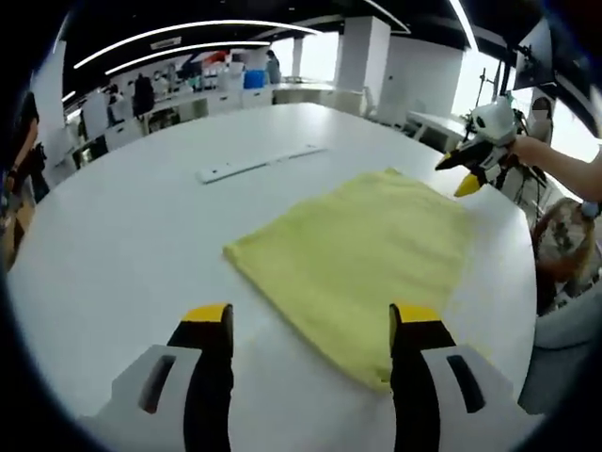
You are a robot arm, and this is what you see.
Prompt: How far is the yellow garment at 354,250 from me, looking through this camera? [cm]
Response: 21.9 centimetres

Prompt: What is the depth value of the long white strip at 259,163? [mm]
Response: 366 millimetres

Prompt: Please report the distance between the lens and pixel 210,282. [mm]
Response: 175 millimetres

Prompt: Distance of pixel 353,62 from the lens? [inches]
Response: 122.5 inches

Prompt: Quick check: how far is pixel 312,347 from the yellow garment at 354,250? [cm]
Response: 11.6 centimetres

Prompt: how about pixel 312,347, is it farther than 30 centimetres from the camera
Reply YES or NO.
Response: NO

